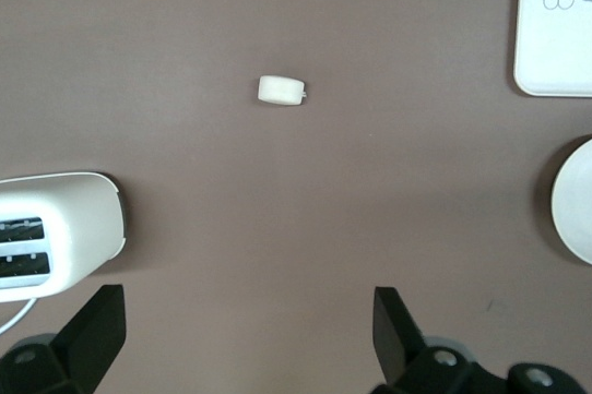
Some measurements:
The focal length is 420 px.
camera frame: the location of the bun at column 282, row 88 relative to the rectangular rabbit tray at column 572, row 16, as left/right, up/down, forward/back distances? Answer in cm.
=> Left by 40.8 cm / down by 10.3 cm / back by 0.3 cm
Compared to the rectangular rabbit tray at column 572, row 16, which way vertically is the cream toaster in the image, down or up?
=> Down
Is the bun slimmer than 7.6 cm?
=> Yes
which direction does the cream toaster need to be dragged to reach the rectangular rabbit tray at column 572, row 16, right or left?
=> Right
